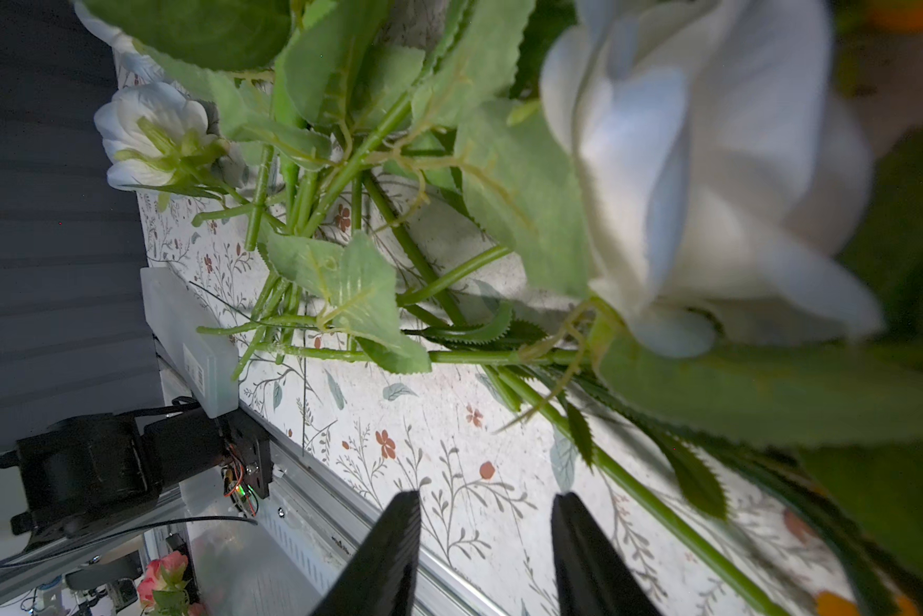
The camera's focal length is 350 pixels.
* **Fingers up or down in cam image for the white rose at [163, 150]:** up
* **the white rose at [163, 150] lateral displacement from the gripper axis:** left 244 mm
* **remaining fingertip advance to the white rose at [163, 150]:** 219 mm
